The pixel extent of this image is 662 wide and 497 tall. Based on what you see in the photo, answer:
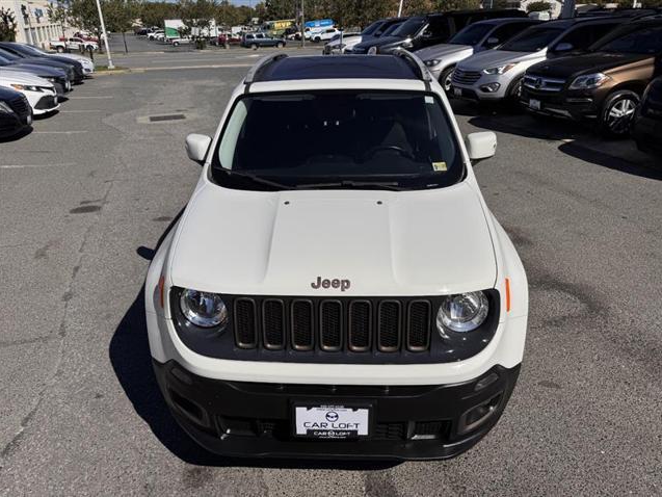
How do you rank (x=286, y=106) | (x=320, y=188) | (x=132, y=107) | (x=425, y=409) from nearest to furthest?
(x=425, y=409) < (x=320, y=188) < (x=286, y=106) < (x=132, y=107)

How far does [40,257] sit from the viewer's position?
5.47 metres

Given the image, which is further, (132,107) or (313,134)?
(132,107)

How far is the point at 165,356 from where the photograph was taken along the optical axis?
101 inches

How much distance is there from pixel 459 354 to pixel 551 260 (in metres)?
3.15

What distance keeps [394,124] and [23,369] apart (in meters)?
2.92

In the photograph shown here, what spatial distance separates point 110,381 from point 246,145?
1.73m

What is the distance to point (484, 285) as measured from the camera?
2.45 metres

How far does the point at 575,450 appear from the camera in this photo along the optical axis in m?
2.92

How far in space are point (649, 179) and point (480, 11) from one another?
11.8m

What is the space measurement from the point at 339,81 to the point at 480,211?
4.42 ft

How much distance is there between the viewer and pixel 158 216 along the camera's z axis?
6.54m

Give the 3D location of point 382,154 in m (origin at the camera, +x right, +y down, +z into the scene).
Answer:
(0.32, -0.58, 3.47)

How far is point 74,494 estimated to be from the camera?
8.81ft

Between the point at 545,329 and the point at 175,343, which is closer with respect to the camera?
the point at 175,343

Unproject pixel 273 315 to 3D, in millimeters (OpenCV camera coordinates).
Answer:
(-248, 291, 2422)

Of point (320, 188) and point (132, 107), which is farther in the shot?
point (132, 107)

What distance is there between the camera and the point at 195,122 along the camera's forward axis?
41.7 ft

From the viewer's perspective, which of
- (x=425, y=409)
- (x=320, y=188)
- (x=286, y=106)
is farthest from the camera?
(x=286, y=106)

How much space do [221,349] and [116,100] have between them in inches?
632

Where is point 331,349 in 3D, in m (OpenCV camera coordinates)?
(0.00, 0.44, 2.42)

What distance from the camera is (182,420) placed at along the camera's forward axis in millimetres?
2642

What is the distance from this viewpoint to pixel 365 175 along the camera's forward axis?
3.27 meters
